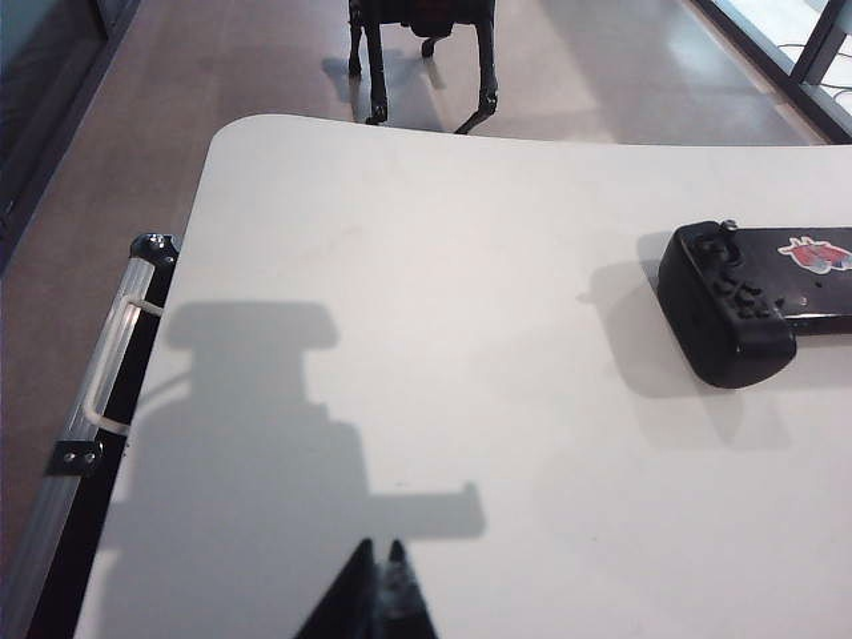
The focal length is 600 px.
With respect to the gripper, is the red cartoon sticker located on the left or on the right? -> Right
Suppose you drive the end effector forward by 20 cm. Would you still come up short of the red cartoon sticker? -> Yes
